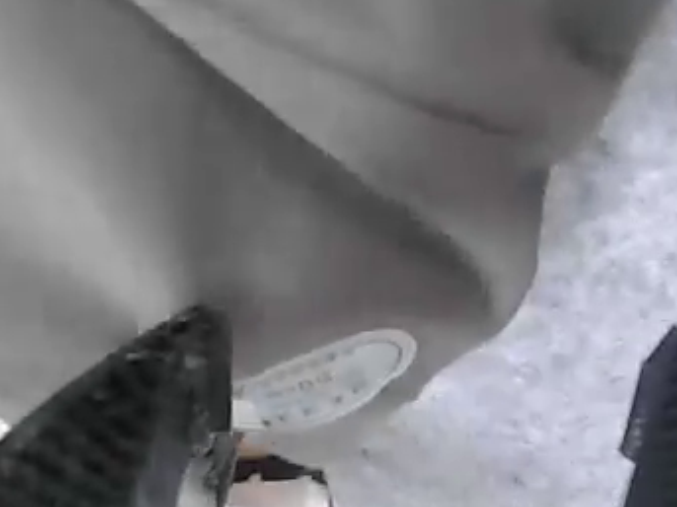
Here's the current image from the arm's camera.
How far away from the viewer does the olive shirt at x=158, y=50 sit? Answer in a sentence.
It's 5.2 in away.
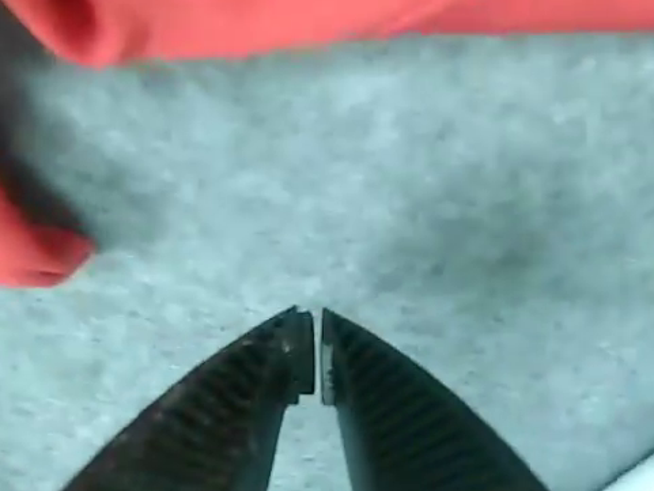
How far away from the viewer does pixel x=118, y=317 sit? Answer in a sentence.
It's 6.0 in away.
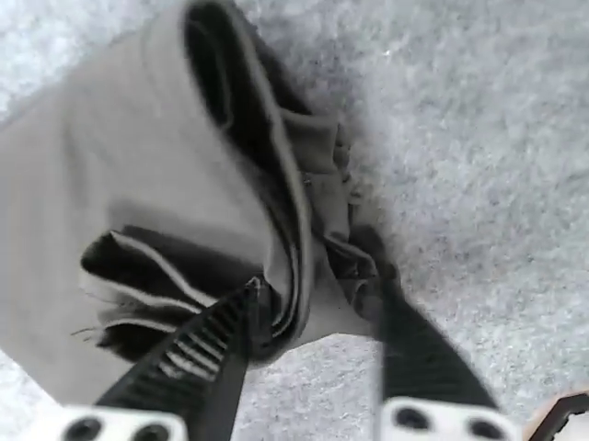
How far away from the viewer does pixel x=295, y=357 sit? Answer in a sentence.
It's 8.0 in away.
